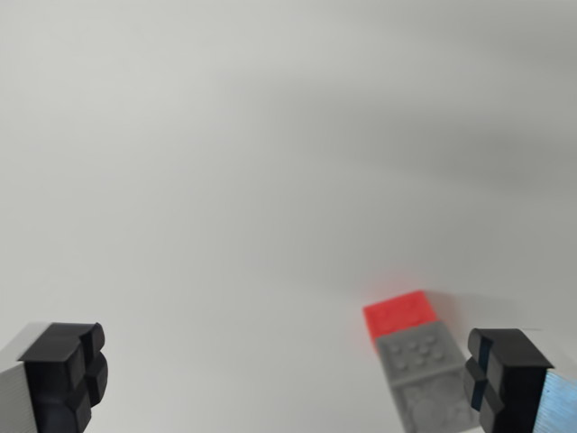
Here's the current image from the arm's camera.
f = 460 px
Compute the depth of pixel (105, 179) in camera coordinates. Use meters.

0.368 m

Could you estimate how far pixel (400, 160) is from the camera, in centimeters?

36.2 cm

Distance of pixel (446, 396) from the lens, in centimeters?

30.2 cm

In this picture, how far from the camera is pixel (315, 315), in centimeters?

40.6 cm

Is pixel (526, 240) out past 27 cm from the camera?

Yes

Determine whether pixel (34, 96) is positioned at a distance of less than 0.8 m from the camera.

Yes

